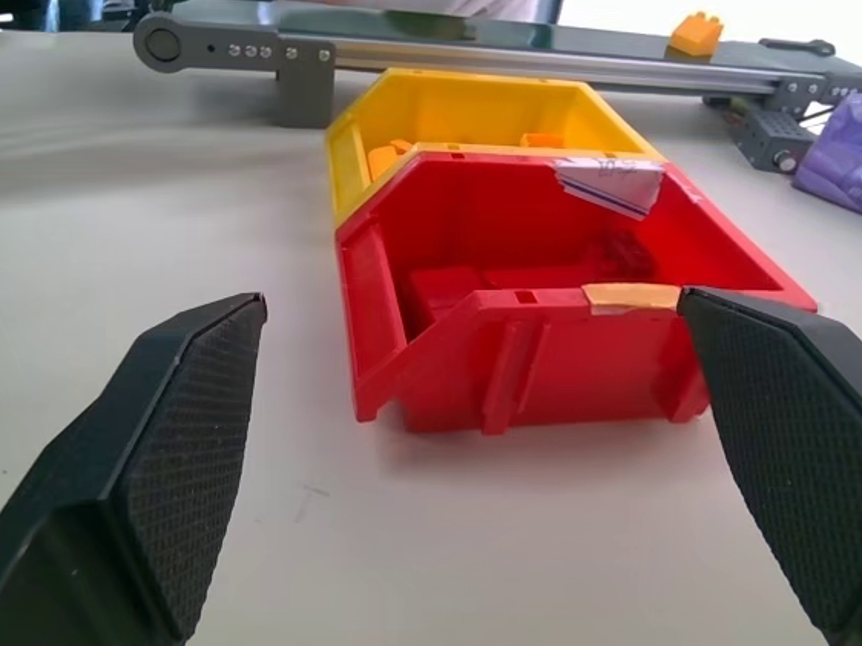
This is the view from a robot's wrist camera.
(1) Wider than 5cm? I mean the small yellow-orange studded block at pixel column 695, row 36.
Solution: No
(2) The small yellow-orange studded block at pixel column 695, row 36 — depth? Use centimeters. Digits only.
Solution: 55.5
